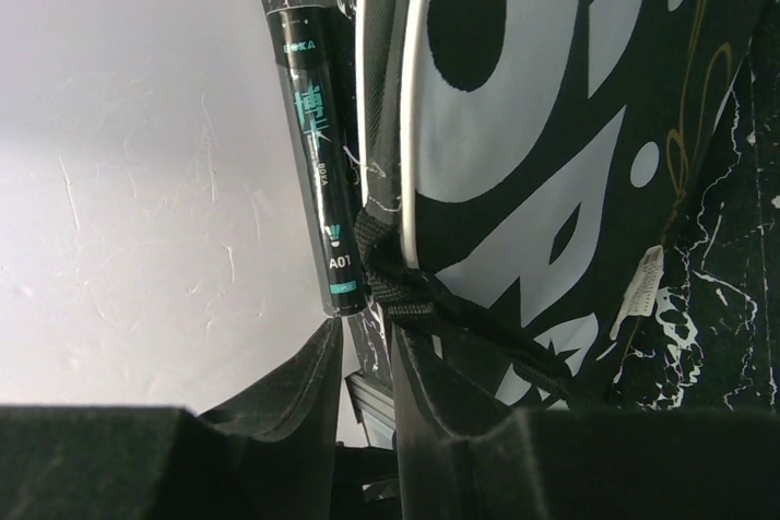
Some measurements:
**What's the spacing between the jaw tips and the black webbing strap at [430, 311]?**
approximately 21 millimeters

